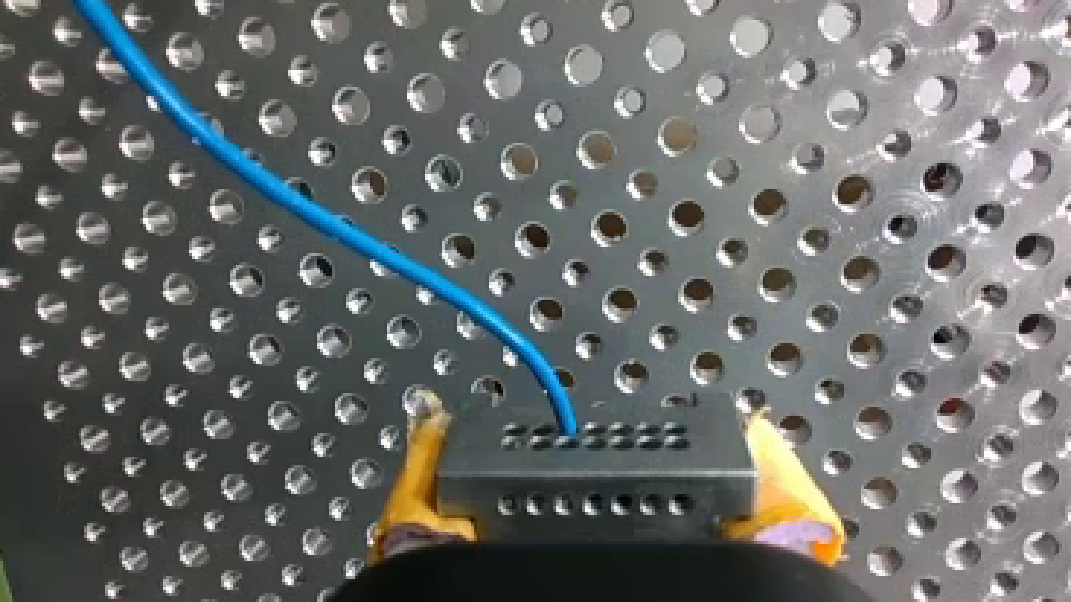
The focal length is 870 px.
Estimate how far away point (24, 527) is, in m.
0.271
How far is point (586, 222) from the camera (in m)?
0.223
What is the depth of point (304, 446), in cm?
25.1
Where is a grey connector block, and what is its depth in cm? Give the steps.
Pixel: (638, 481)
Edge pixels: (439, 482), (753, 463)
Size in the image = sqrt((753 - 439)^2 + (482 - 463)^2) = 315 px
True size ≈ 4.2 cm
Depth = focal length * true size / size in the image = 870 * 4.2 / 315 = 11.6 cm
